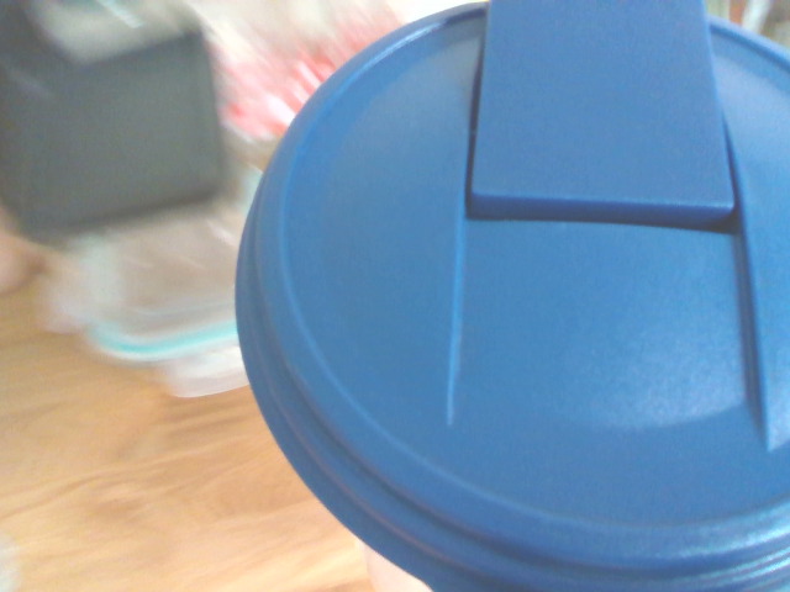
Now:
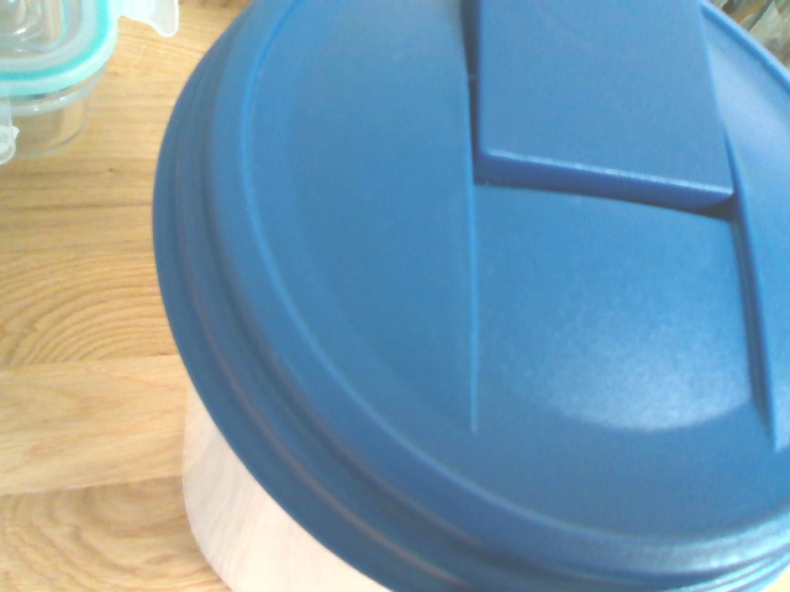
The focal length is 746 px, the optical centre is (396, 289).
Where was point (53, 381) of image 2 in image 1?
[286, 512]
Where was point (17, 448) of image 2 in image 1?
[271, 565]
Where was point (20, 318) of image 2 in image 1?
[257, 469]
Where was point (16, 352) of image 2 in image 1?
[259, 494]
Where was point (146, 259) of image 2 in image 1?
hidden
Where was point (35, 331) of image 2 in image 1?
[268, 477]
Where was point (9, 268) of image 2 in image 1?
[245, 434]
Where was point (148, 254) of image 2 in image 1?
hidden
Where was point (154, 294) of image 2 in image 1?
hidden
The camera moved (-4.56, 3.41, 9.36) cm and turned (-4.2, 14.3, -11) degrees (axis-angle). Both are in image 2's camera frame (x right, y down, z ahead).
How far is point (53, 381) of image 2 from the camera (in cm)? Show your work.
Same point in image 1: (286, 512)
Lens distortion: small
With the camera's turn undone = (286, 512) rotated by (4.2, -14.3, 11) degrees = (50, 424)
Parallax in y = 424 − 381 = 43 px
Pixels from centre = 424 − 289 = 135 px
Depth = (focal length × move down − pixels from centre × move ahead) ÷ parallax = (746 × 3.41 − 135 × 9.36) ÷ 43 = (2543.86 − 1263.6) ÷ 43 = 1280.26 ÷ 43 = 29.8 cm
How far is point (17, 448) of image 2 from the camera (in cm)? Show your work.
Same point in image 1: (271, 565)
Lens distortion: small
With the camera's turn undone = (271, 565) rotated by (4.2, -14.3, 11) degrees = (23, 476)
Parallax in y = 476 − 448 = 28 px
Pixels from centre = 476 − 289 = 187 px
Depth = (focal length × move down − pixels from centre × move ahead) ÷ parallax = (746 × 3.41 − 187 × 9.36) ÷ 28 = (2543.86 − 1750.32) ÷ 28 = 793.54 ÷ 28 = 28.3 cm
